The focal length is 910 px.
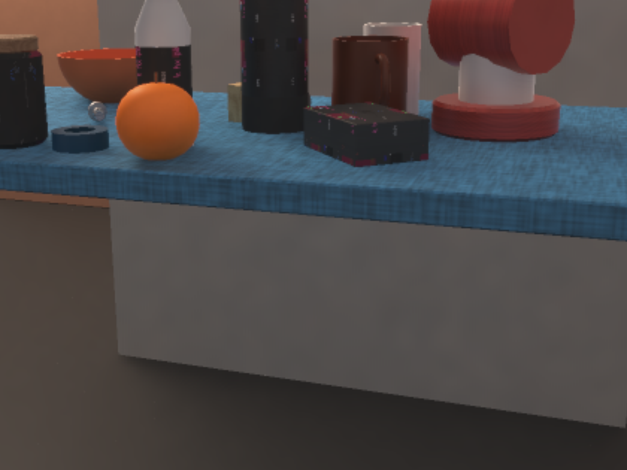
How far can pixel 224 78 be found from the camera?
1.703m

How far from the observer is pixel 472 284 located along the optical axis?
1.675 meters

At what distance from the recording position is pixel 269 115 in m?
1.006

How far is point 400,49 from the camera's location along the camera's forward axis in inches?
40.15

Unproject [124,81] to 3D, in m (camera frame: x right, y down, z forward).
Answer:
(-0.251, -0.204, 1.199)

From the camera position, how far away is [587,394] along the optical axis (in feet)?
5.481

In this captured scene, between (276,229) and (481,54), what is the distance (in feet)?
2.779

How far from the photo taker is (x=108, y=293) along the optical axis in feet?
7.565

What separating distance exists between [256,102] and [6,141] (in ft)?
0.886

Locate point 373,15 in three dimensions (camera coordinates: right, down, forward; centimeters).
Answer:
(10.4, -38.1, 159.2)

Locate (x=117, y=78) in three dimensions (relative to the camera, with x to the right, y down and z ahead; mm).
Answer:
(-259, -207, 1192)

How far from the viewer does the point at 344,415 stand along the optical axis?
1.697m

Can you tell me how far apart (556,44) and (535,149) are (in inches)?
4.99

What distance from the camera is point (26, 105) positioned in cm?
92.3

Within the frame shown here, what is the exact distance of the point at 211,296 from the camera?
6.036 feet
